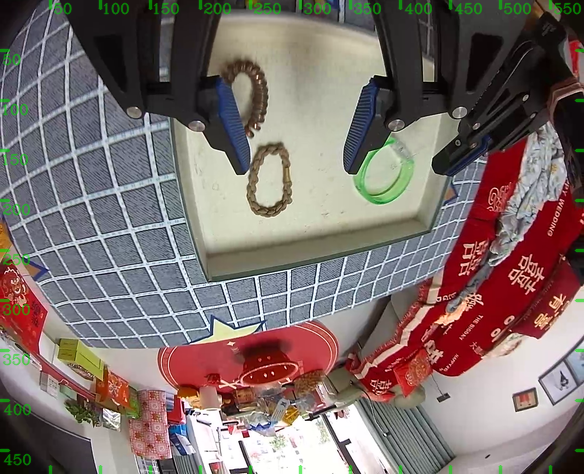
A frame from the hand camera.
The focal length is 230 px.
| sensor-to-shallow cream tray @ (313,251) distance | 229 millimetres. |
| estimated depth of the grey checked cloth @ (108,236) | 159 millimetres. |
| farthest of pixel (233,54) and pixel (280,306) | Pixel (280,306). |
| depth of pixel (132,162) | 139 millimetres. |
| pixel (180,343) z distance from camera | 273 millimetres. |
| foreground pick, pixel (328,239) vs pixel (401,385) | Pixel (328,239). |
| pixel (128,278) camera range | 190 millimetres. |
